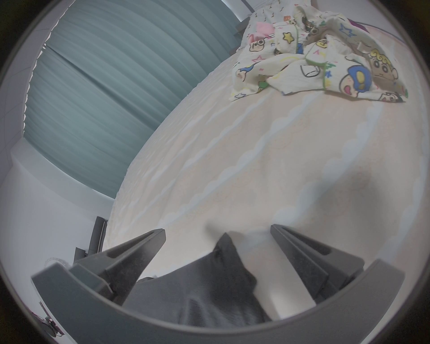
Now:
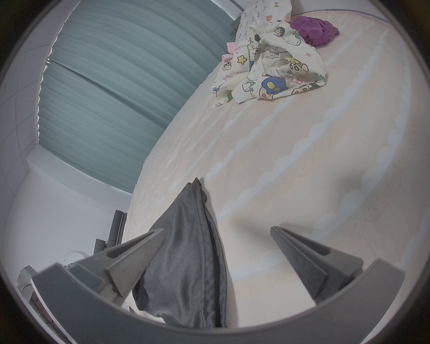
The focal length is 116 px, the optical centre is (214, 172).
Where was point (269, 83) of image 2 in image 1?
[358, 73]
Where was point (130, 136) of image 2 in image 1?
[116, 136]
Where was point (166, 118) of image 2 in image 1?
[157, 119]
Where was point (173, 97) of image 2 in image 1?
[167, 96]
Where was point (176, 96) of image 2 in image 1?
[170, 96]
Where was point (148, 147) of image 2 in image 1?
[135, 149]
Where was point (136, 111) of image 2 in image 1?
[124, 108]
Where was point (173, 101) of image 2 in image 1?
[166, 101]
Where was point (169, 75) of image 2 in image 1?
[165, 72]
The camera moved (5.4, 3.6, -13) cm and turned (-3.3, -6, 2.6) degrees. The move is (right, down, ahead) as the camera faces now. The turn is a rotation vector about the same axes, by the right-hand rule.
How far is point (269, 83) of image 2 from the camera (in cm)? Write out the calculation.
Match in image 1: (358, 73)
Lens distortion: too large to triangulate
Estimated depth ≈ 14.8 cm
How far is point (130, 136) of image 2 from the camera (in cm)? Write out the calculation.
Match in image 1: (116, 136)
Lens distortion: too large to triangulate
Estimated depth ≈ 144.5 cm
